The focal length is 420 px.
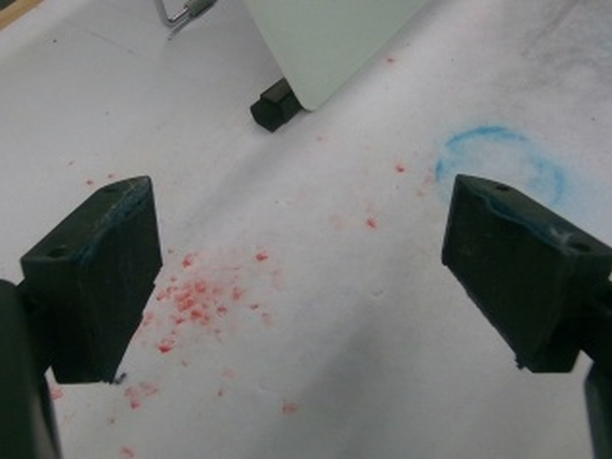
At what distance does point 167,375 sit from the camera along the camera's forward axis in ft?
0.48

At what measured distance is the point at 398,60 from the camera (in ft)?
0.69

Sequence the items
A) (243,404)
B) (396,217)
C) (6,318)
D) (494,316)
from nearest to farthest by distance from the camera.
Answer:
(6,318), (494,316), (243,404), (396,217)

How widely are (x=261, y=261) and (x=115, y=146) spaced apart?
0.384ft

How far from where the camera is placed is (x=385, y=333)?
0.14 metres

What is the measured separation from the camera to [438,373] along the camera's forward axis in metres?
0.13

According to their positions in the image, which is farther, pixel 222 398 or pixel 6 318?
pixel 222 398

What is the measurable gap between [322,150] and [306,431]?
116 millimetres

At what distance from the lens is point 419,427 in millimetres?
125

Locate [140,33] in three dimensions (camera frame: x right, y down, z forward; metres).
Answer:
(-0.114, -0.135, 0.276)

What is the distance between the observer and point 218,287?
0.16m

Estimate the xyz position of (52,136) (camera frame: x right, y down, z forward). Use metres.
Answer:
(-0.150, -0.055, 0.235)

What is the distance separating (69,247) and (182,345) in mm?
89

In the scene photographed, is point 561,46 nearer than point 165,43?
Yes

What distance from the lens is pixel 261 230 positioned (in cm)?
17.2

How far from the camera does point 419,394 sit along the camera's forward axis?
0.13 metres

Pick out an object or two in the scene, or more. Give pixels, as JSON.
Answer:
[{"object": "smeared blue ring", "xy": [503, 163]}]

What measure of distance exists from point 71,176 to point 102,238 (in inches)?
6.42
